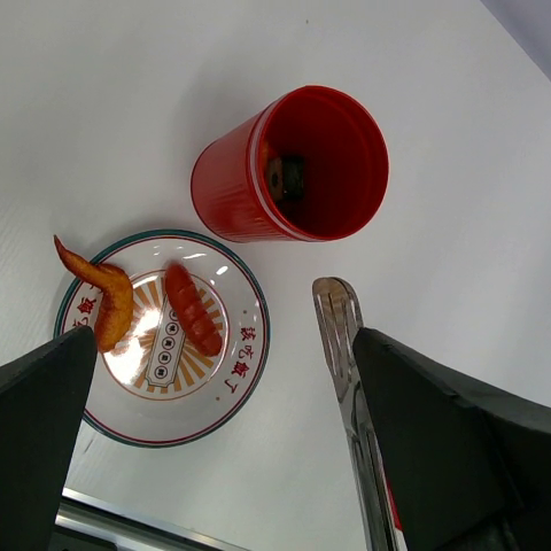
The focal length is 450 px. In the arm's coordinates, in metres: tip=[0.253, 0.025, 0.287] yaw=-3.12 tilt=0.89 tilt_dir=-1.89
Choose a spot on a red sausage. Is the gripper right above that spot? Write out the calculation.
Red sausage: pixel (184, 299)
Going straight down, the gripper lands at: (119, 289)
Gap right in the image ≈ 0.058 m
Gap up in the image ≈ -0.010 m
Image right, in the arm's axes = (cos(yaw), sin(yaw)) = (cos(-3.12), sin(-3.12)) = (-1.000, -0.022)
Image up, in the arm's axes = (-sin(yaw), cos(yaw)) = (0.022, -1.000)
Move = gap right · image right + gap up · image up = 0.058 · (-1.000, -0.022) + (-0.010) · (0.022, -1.000) = (-0.058, 0.009) m
New position = tip + move = (0.253, 0.025) + (-0.058, 0.009) = (0.195, 0.034) m
Distance to move = √((-0.058)² + 0.009²) = 0.059 m
Lined up (within 0.02 m)? 0.059 ≥ 0.02, so no
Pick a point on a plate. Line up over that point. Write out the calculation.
Plate: pixel (158, 395)
Going straight down, the gripper lands at: (119, 289)
Gap right in the image ≈ 0.040 m
Gap up in the image ≈ -0.104 m
Image right, in the arm's axes = (cos(yaw), sin(yaw)) = (cos(-3.12), sin(-3.12)) = (-1.000, -0.022)
Image up, in the arm's axes = (-sin(yaw), cos(yaw)) = (0.022, -1.000)
Move = gap right · image right + gap up · image up = 0.040 · (-1.000, -0.022) + (-0.104) · (0.022, -1.000) = (-0.042, 0.103) m
New position = tip + move = (0.253, 0.025) + (-0.042, 0.103) = (0.211, 0.128) m
Distance to move = √((-0.042)² + 0.103²) = 0.111 m
Lined up before the move (within 0.02 m)? 0.111 ≥ 0.02, so no
